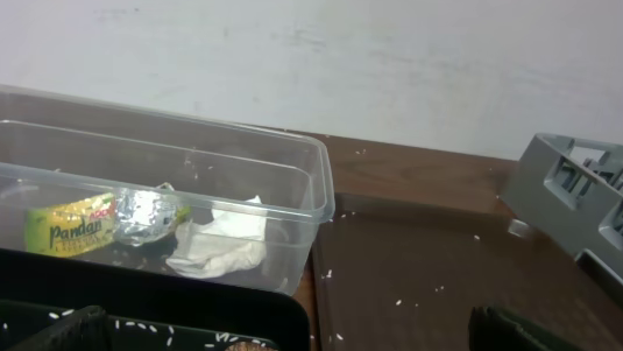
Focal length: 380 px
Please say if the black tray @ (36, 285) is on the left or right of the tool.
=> left
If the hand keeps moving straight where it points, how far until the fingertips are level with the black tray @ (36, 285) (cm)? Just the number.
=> 13.3
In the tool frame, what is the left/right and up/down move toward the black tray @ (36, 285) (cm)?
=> left by 17.7 / down by 10.1
